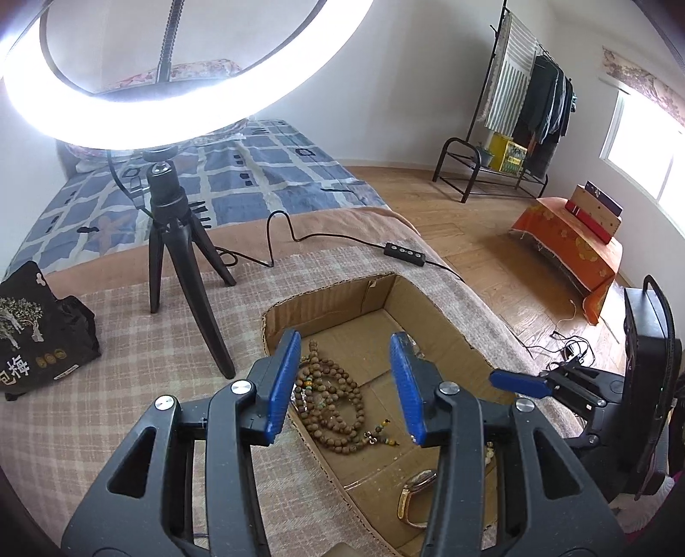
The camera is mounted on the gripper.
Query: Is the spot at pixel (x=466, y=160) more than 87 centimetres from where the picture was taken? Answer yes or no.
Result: Yes.
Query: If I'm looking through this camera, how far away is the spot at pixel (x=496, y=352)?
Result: Around 30.6 centimetres.
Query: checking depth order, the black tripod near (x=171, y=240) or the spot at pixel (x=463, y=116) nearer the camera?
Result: The black tripod near (x=171, y=240).
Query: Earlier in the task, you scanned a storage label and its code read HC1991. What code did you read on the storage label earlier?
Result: The storage label's code was HC1991.
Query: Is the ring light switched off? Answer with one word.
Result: No
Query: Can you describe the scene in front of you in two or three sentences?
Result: I'm looking at a bedroom, with an open cardboard box holding a string of brown beads and a watch on a checked cloth in front of my gripper. A lit ring light on a small black tripod stands behind it, and a black drawstring pouch lies on the left. Further back are a bed with blue patterned bedding, a clothes rack, a window and a low table with an orange cloth.
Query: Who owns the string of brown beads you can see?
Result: I can't tell from the photo who owns the beads.
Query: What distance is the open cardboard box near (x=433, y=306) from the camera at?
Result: Around 26.9 centimetres.
